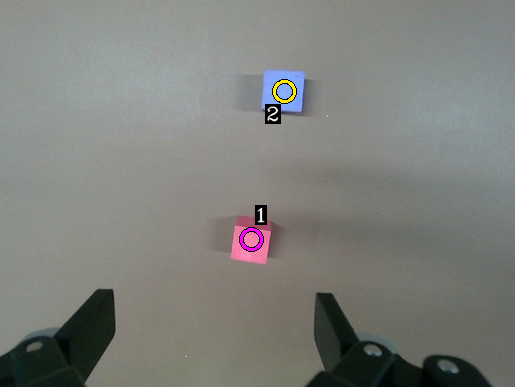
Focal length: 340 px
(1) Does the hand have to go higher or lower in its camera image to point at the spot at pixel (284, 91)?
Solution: That's a move up.
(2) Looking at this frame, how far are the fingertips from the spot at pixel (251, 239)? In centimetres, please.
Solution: approx 40.1 cm
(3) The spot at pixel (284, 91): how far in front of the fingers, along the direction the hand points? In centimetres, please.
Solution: The spot at pixel (284, 91) is 37.0 cm ahead.
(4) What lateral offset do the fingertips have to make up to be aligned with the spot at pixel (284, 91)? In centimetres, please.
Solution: Something like 8.2 cm right.
